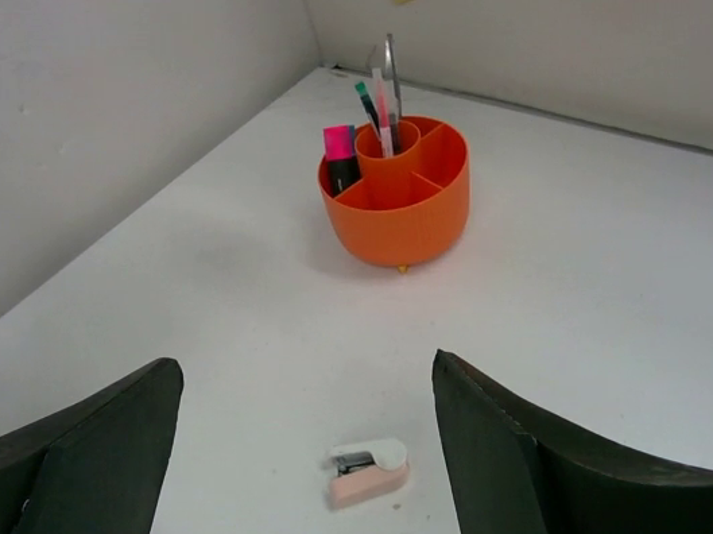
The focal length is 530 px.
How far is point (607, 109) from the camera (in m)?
0.62
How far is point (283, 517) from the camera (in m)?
0.42
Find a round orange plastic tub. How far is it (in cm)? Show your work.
Location: (398, 219)
Opposite edges: (328, 210), (468, 179)
Span in pixels = √((468 − 328)² + (210 − 179)²) = 143 px
True span ≈ 13.5 cm
Distance from the camera = focal length × true span / span in pixels = 530 × 13.5 / 143 = 50.0 cm
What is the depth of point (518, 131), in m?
0.65
